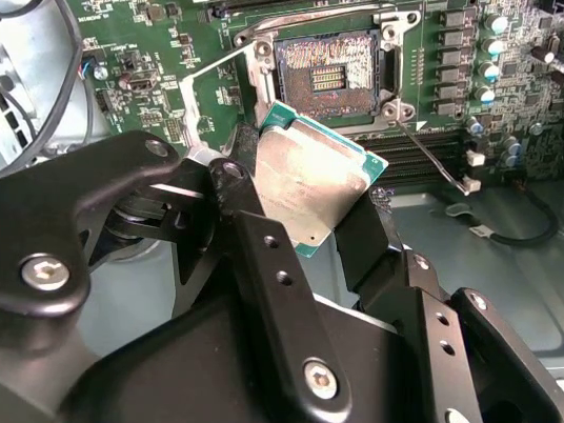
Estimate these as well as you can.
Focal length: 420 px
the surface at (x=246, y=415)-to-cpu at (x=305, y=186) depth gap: 84 millimeters
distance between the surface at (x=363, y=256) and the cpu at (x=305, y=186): 32 millimeters
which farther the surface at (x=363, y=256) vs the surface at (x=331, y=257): the surface at (x=331, y=257)
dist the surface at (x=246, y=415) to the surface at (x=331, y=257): 200 millimeters
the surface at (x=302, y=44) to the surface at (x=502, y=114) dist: 133 millimeters
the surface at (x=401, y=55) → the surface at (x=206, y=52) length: 111 millimeters
